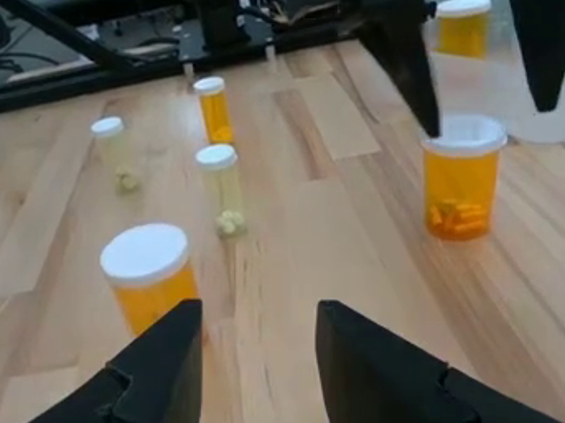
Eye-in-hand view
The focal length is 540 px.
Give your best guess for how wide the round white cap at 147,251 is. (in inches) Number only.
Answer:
1.7
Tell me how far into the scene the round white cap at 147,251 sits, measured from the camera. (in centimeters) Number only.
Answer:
26.6
